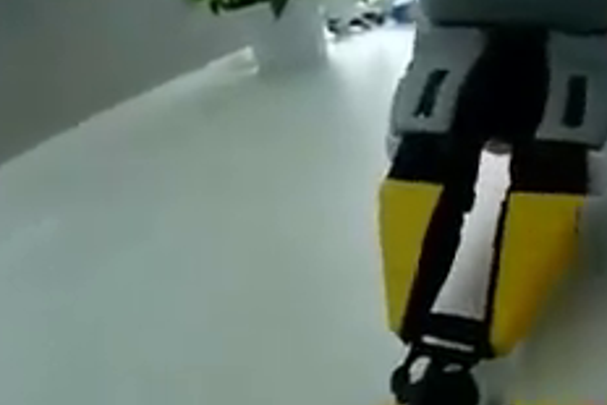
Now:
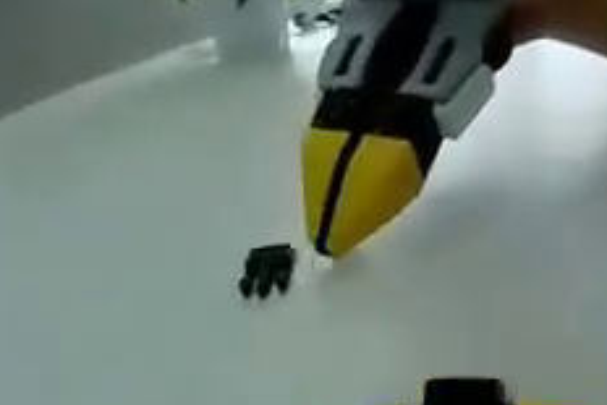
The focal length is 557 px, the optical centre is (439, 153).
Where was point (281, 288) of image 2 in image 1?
moved
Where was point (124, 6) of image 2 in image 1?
[155, 23]
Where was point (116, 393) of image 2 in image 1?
[202, 398]
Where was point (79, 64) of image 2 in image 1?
[114, 84]
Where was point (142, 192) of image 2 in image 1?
[201, 205]
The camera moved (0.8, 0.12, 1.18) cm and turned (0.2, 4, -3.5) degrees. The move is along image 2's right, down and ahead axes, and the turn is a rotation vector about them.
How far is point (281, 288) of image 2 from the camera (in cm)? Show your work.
In image 1: it moved, so can't triangulate
Depth ≈ 20.5 cm
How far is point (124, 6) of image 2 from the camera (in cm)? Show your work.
In image 1: (155, 23)
Lens distortion: too large to triangulate
Depth ≈ 231.3 cm
